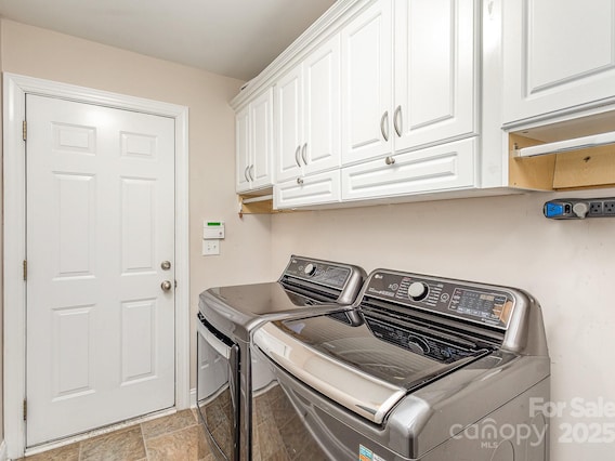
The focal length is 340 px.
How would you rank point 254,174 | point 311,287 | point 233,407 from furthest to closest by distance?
1. point 254,174
2. point 311,287
3. point 233,407

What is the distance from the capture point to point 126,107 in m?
2.20

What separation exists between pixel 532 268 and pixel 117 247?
225 cm

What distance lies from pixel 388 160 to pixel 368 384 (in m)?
0.79

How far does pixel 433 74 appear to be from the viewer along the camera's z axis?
3.58 feet

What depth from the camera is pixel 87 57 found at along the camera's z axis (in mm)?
2079

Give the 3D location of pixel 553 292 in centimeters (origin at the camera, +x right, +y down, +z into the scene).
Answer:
(79, 20, 112)

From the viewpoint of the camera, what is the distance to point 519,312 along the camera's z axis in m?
1.04

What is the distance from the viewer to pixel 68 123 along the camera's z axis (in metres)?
2.04

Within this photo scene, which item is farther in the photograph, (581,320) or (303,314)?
(303,314)

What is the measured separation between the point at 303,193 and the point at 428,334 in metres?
0.93

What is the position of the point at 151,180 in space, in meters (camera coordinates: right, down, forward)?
(-1.09, -0.35, 2.30)

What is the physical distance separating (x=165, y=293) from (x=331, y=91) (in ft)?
5.74

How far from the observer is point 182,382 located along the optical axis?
239cm

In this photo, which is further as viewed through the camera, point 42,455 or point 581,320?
point 42,455

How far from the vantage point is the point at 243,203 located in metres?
2.62

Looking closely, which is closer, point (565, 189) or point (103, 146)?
point (565, 189)

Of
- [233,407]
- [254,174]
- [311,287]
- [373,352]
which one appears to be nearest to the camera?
[373,352]

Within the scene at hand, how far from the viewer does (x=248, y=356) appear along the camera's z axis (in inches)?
48.6

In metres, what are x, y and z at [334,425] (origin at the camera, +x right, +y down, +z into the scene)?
(0.06, 0.47, 0.81)

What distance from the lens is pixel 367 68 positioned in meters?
1.34

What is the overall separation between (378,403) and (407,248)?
3.24ft

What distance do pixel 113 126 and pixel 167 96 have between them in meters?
0.42
